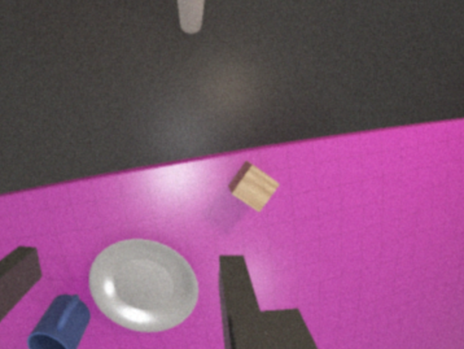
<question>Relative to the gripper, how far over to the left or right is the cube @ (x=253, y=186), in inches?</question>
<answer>3.7 to the right</answer>
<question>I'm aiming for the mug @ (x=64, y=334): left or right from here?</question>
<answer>left</answer>
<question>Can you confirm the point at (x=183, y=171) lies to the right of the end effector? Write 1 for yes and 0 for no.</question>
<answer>1</answer>
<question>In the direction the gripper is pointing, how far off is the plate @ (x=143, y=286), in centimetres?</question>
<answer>24.6</answer>
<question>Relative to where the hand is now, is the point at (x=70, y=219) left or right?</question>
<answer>left</answer>
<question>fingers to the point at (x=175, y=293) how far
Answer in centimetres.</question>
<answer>29.9</answer>
